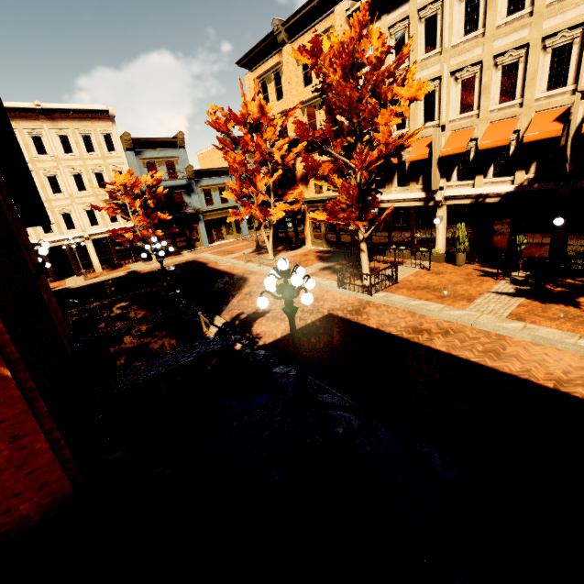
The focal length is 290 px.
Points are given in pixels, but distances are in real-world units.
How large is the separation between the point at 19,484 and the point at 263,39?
26.4 meters

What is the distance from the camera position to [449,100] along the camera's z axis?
14021 millimetres

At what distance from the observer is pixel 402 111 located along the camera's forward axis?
10.9 meters

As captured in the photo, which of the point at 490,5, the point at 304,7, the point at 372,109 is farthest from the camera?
the point at 304,7

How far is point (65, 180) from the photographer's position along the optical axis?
2473 centimetres

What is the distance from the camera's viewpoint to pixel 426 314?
1095 cm

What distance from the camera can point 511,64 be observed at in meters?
12.0

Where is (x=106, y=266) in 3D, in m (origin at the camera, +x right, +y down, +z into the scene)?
(-17.54, -2.44, 27.85)

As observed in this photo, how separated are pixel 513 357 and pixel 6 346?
1133 centimetres

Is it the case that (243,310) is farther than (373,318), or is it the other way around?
(243,310)

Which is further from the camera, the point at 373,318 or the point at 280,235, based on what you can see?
the point at 280,235

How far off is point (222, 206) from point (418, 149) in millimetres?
22949

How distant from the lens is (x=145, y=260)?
29760 millimetres

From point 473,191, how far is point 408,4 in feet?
31.1

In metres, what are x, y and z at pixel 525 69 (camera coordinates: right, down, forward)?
(9.36, -8.92, 11.70)

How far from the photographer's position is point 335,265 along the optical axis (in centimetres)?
1862

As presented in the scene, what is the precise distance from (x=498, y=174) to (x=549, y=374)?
10.2 meters

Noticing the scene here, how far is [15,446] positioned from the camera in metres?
5.08

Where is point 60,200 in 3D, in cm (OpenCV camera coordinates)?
(-1950, -775, 2481)

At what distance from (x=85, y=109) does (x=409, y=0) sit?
2489 centimetres

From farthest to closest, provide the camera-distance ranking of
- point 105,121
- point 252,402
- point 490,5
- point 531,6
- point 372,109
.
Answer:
1. point 105,121
2. point 490,5
3. point 531,6
4. point 372,109
5. point 252,402

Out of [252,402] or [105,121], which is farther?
[105,121]

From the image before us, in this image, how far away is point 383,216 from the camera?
39.2 ft
